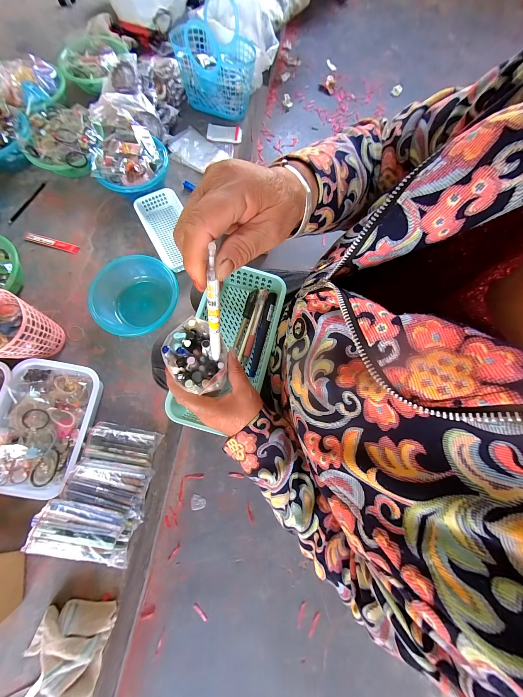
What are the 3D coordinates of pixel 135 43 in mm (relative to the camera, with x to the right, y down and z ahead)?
(-534, -1283, 955)

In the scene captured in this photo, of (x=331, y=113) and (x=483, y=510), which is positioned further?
(x=331, y=113)

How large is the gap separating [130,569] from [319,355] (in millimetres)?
727

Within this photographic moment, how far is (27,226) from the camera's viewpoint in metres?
0.736

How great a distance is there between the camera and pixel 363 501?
175 mm

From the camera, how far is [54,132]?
0.700 m

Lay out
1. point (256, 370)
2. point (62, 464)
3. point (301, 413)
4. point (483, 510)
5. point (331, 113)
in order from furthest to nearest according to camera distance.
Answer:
point (331, 113) → point (62, 464) → point (256, 370) → point (301, 413) → point (483, 510)

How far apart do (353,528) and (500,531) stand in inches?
3.51

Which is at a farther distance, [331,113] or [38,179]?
[331,113]

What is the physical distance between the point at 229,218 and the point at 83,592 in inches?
32.33

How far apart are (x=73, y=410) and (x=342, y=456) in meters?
0.623

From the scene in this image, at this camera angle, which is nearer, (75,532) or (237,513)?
(75,532)

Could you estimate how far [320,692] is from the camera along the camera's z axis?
66.7 cm

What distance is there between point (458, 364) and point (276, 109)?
160.5cm

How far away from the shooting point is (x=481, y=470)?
0.130 meters

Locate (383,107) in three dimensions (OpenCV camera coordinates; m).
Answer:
(0.637, -1.265, 1.229)

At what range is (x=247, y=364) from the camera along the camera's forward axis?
409 mm

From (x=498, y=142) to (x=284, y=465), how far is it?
0.986 ft

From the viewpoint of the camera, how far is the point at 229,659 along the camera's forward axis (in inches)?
26.11

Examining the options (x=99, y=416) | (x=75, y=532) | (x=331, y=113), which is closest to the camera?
(x=75, y=532)

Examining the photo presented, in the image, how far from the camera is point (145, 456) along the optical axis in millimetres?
573

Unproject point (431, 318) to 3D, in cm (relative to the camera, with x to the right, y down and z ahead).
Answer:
(9.9, -1.8, 14.0)

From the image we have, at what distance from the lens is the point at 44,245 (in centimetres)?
72.1
